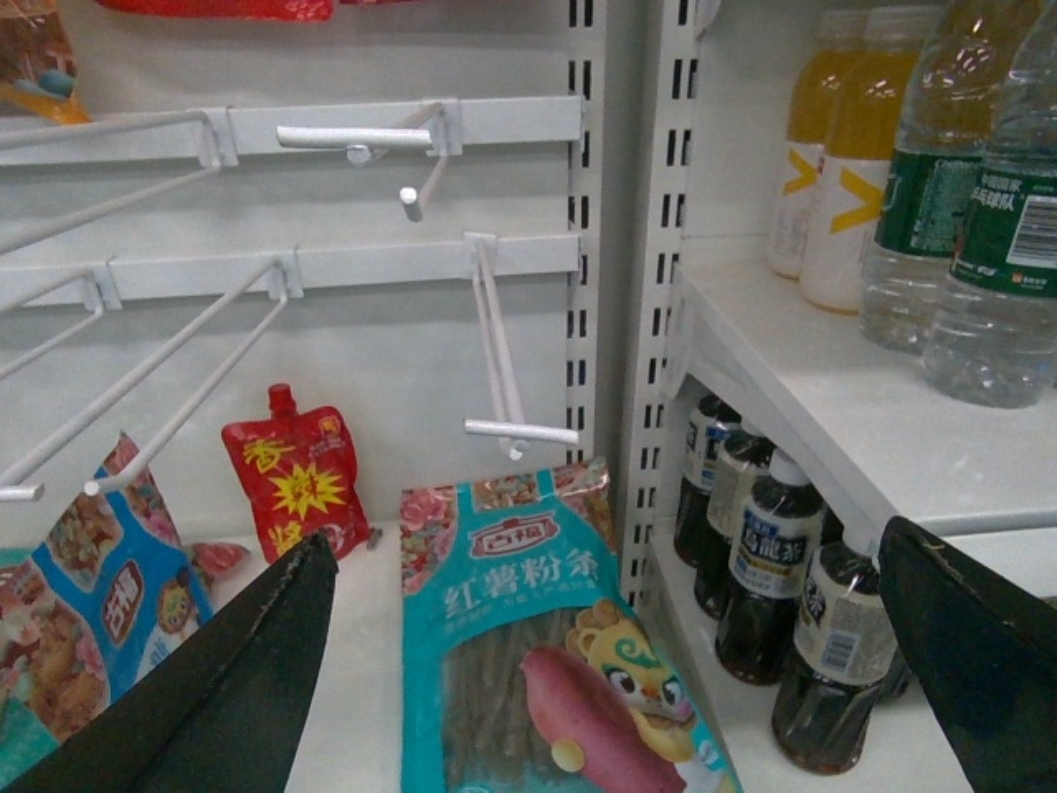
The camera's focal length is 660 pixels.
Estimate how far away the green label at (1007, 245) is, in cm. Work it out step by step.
Real size ≈ 5.3 cm
Endpoints: (1002, 291), (1017, 174)
Size in pixels = √((1017 − 1002)² + (291 − 174)²) = 118 px
Depth = focal length × real size ÷ size in pixels = 660 × 5.3 ÷ 118 = 29.6 cm
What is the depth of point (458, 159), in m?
0.49
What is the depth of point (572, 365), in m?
0.61
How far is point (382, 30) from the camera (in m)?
0.43
